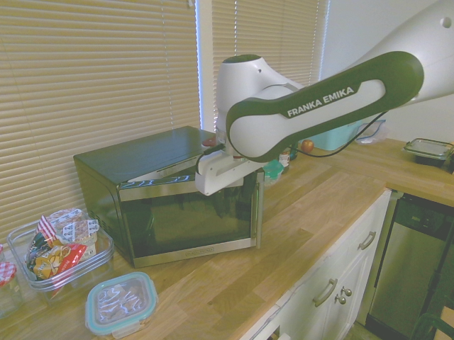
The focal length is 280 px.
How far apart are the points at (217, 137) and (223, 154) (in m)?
0.037
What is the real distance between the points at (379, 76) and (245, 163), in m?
0.340
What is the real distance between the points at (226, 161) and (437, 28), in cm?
37.5
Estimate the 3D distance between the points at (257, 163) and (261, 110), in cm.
26.3
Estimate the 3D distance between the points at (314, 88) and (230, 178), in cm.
29.4
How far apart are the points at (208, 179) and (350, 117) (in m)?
0.292
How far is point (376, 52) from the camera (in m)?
0.332
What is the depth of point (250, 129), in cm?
40.4
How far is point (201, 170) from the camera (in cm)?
55.4
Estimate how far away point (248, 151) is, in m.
0.424
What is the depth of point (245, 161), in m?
0.614
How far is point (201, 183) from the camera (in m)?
0.568
